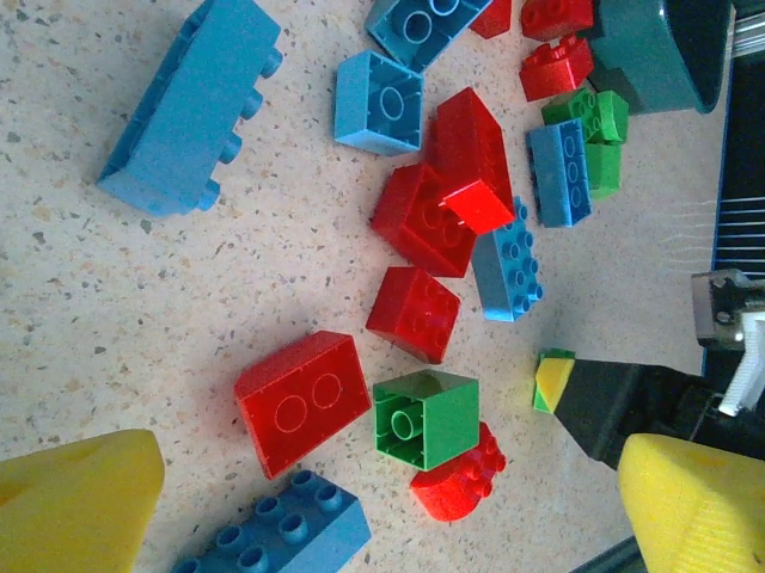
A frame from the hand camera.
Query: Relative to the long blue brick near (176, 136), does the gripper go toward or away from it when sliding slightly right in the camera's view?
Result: Away from
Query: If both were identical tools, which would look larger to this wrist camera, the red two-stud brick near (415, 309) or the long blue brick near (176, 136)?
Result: The long blue brick
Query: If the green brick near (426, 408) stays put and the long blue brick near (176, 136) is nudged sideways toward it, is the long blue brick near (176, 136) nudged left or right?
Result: Right
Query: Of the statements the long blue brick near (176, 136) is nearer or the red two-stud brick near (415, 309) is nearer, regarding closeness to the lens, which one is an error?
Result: The red two-stud brick is nearer
